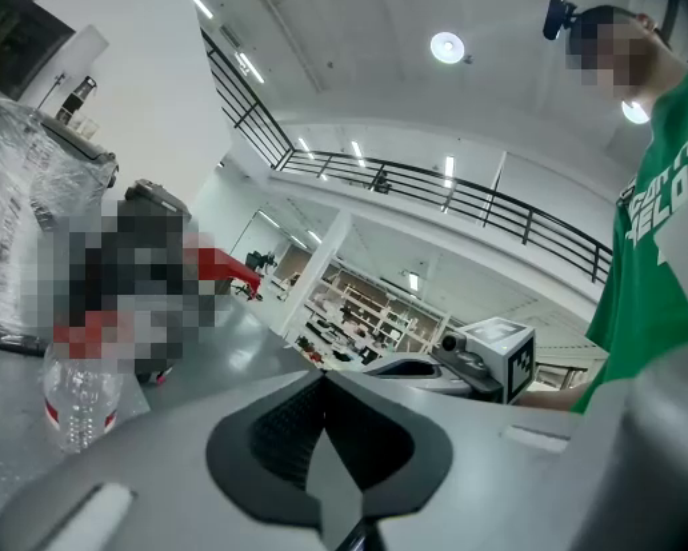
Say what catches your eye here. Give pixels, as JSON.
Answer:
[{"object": "jug", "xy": [82, 396]}]

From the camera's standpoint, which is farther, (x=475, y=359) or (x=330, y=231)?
(x=330, y=231)

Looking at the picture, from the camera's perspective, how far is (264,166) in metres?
4.037

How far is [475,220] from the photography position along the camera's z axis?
3.144 meters

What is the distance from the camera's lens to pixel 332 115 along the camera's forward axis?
4587 mm

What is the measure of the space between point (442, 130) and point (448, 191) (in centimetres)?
148.7

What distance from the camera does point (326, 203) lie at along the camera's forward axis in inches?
140.54

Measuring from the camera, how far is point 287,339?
3.451 metres

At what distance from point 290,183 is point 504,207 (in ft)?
13.272

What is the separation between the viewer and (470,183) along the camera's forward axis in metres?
2.925

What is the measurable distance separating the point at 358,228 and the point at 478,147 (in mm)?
3669

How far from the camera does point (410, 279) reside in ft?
15.118

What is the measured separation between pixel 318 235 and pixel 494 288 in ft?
15.459

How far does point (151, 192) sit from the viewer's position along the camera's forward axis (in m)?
1.030

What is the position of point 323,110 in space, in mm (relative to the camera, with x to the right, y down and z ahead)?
(-490, -4655, 4698)

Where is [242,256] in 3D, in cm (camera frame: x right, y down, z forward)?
(-326.5, -61.2, 594.4)

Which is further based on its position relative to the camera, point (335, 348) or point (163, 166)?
point (335, 348)

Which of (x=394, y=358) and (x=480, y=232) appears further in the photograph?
(x=480, y=232)
